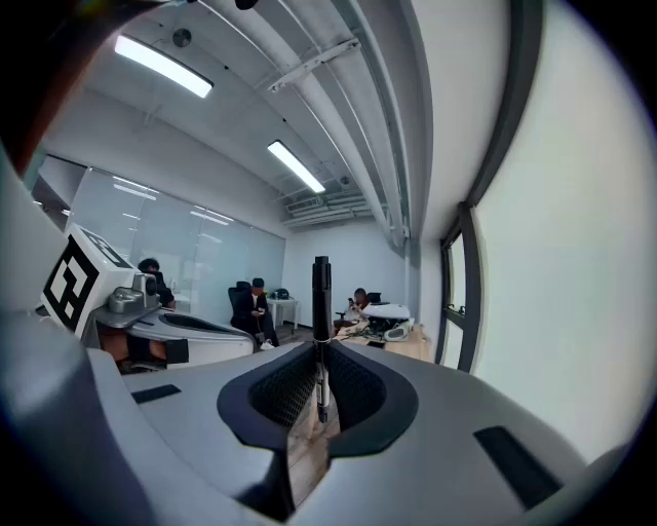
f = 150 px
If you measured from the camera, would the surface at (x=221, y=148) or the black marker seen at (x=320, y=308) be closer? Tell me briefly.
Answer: The black marker seen at (x=320, y=308) is nearer.
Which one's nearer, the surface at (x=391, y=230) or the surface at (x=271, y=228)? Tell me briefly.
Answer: Looks like the surface at (x=391, y=230).
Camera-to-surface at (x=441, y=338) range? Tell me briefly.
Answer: Estimated at 1.55 meters.
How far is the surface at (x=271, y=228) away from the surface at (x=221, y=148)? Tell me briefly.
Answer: 2.04 meters or so.
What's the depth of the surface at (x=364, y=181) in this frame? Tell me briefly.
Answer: Around 1.17 meters.
